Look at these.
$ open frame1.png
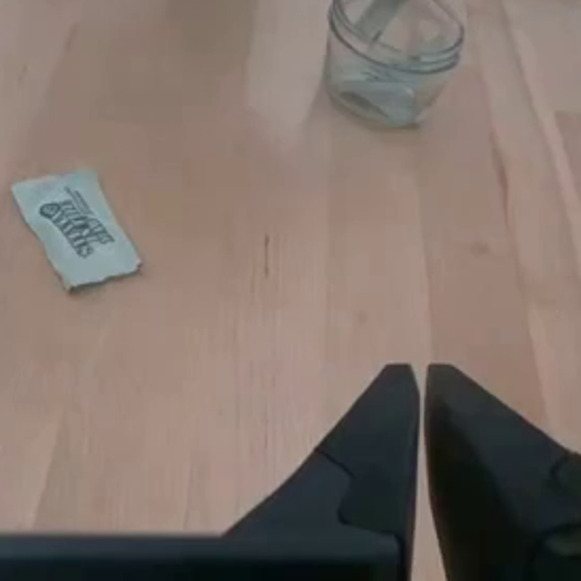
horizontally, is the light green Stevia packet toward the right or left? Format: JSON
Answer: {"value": "left"}
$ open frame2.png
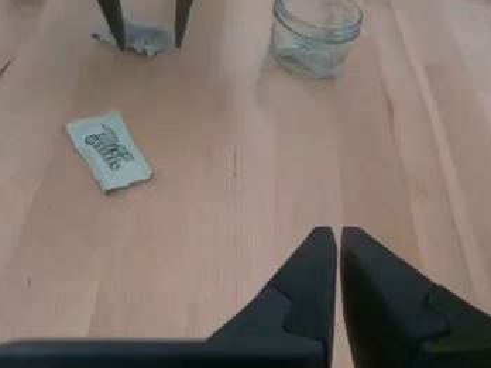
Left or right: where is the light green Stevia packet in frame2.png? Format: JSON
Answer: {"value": "left"}
